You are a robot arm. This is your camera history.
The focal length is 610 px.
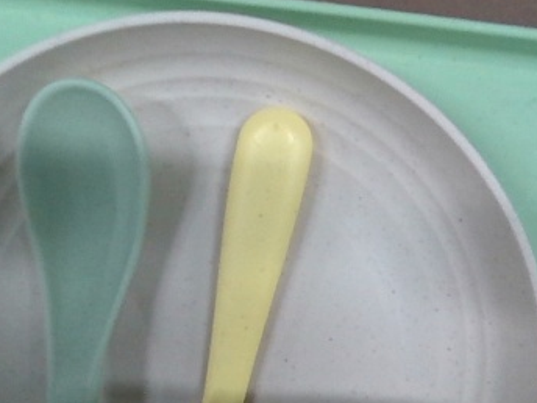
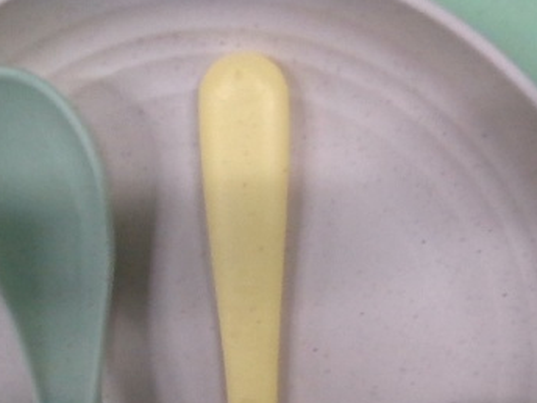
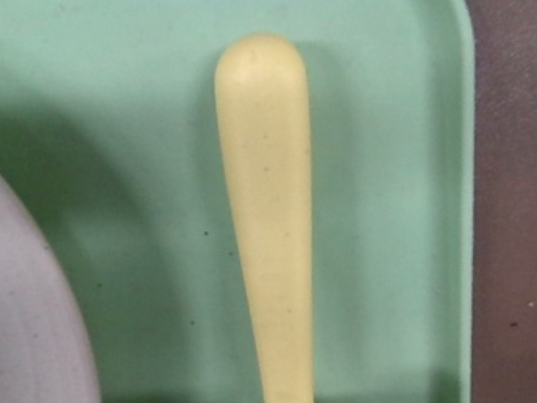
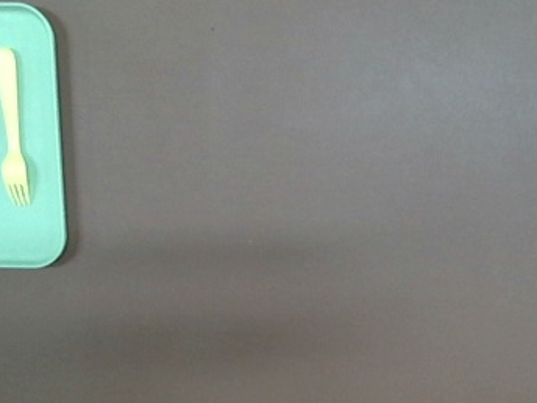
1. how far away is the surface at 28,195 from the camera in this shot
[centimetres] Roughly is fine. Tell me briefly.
It's 66 cm away.
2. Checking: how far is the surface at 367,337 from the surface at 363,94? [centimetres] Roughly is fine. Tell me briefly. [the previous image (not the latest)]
I get 7 cm.
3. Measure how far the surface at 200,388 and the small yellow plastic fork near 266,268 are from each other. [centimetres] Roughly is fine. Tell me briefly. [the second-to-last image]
approx 6 cm
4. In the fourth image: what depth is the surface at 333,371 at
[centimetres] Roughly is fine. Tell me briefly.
Estimated at 64 cm.
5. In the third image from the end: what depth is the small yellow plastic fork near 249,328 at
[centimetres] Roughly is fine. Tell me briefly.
That's 15 cm.
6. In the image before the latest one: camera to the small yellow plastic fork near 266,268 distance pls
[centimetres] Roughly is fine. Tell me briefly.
Maybe 13 cm.
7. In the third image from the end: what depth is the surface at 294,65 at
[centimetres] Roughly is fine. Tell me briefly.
Somewhere near 15 cm.
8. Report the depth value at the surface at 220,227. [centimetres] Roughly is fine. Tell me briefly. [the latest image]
Maybe 64 cm.
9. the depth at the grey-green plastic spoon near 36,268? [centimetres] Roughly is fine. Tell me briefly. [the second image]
About 15 cm from the camera.
